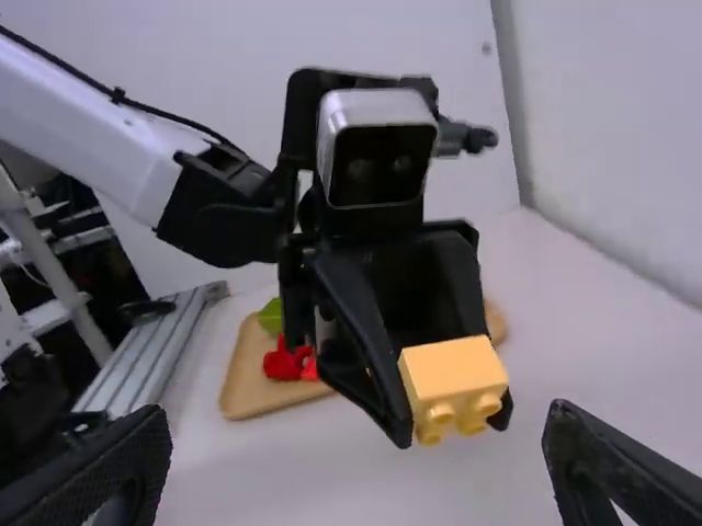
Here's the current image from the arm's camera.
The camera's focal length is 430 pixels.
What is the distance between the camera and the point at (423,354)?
about 14.5 cm
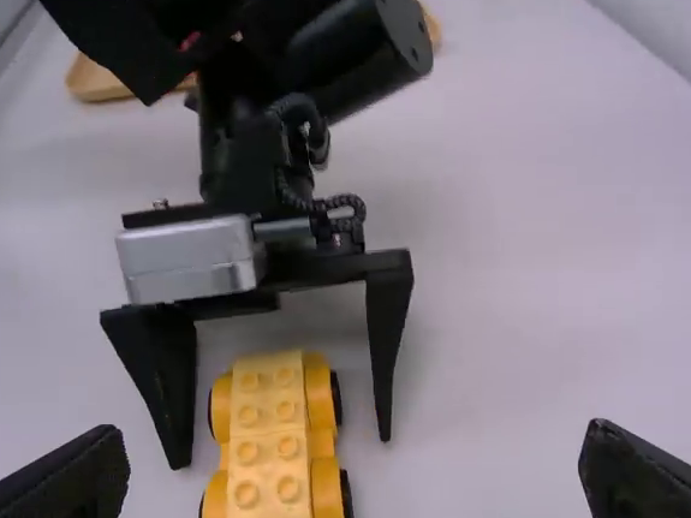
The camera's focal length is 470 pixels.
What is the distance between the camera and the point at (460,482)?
about 21.1 cm
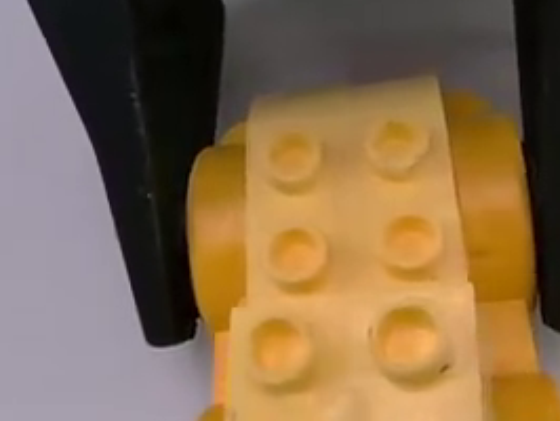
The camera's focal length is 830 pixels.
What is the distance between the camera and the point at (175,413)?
about 15.5 cm
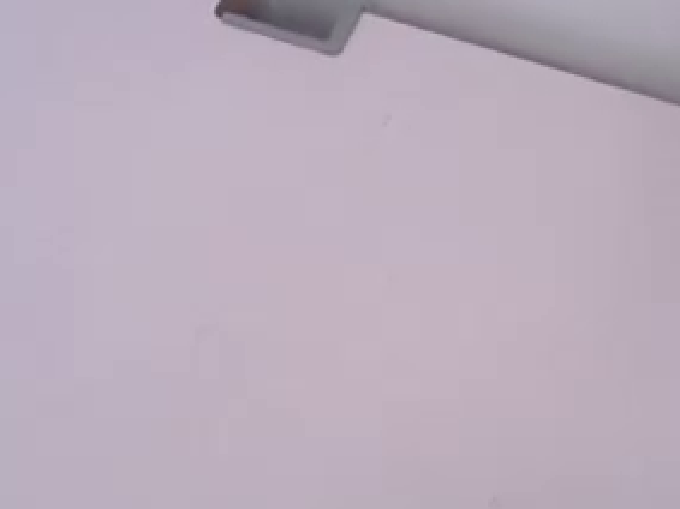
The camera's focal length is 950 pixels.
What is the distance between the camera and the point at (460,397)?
about 35.5 cm
